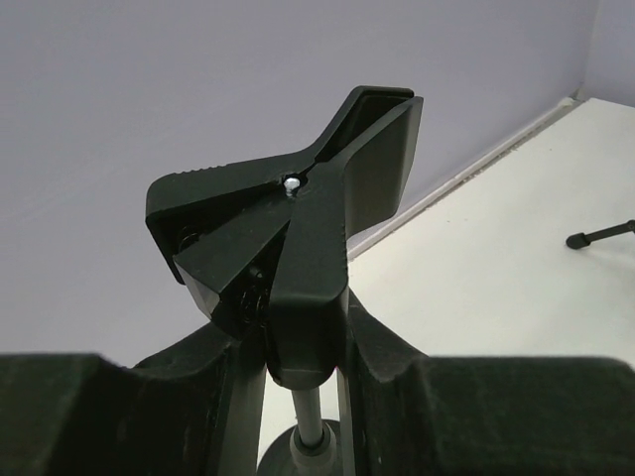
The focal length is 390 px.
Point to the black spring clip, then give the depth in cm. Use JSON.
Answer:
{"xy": [298, 218], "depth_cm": 7.7}

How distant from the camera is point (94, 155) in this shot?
0.982 feet

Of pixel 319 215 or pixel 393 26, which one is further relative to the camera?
pixel 393 26

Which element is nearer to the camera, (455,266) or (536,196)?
(455,266)

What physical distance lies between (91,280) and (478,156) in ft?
1.720

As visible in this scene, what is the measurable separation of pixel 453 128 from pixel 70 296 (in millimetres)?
484

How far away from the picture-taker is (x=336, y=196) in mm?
80

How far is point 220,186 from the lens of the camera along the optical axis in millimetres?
84

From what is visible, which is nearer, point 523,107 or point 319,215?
point 319,215

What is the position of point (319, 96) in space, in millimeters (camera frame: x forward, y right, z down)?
(385, 0, -145)

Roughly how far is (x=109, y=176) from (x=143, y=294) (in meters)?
0.127

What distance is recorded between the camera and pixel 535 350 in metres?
0.360

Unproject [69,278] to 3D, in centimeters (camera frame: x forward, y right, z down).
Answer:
(33.5, -21.8, 3.1)

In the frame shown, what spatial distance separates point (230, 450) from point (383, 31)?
410 millimetres

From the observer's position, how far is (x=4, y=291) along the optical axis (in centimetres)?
31.1

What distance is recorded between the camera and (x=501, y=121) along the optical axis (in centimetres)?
57.3

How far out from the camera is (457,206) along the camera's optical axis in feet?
1.695

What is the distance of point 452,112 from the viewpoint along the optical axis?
1.654 ft
